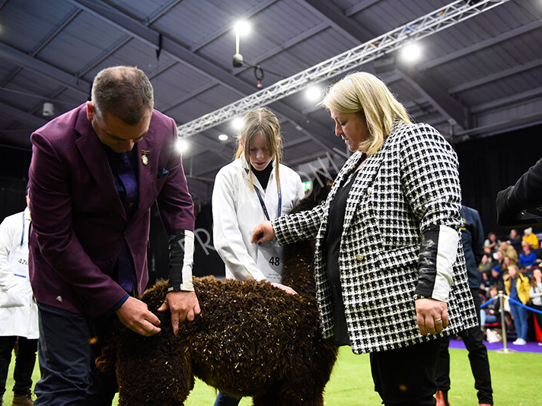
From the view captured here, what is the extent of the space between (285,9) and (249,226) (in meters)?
8.64

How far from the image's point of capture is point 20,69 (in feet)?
41.8

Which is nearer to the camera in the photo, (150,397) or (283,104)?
(150,397)

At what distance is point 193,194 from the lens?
19687 mm

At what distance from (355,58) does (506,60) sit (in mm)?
3902

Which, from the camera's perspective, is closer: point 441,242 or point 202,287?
point 441,242

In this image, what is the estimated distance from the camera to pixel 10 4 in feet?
33.3

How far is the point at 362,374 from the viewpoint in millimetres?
5648

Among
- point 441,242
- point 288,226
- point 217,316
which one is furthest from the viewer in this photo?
point 288,226

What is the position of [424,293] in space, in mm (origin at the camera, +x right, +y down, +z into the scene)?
(521, 307, 1541)

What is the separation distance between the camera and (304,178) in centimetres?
1473

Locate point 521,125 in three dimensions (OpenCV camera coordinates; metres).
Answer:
(6.81, -2.10, 12.34)

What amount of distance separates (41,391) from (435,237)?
1554mm

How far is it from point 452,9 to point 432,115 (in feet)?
15.7

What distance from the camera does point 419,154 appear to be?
170cm

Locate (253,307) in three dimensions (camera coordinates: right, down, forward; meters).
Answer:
(-0.07, 0.43, 1.88)

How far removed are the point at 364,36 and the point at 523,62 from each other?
3938 mm

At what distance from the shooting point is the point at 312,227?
2.19 meters

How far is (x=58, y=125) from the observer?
1743mm

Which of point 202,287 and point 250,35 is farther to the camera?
point 250,35

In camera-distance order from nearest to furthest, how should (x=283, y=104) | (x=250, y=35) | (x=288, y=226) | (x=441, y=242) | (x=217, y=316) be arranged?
(x=441, y=242) < (x=217, y=316) < (x=288, y=226) < (x=250, y=35) < (x=283, y=104)

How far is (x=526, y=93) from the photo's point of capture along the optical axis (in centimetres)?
1173

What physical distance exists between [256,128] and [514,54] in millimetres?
10433
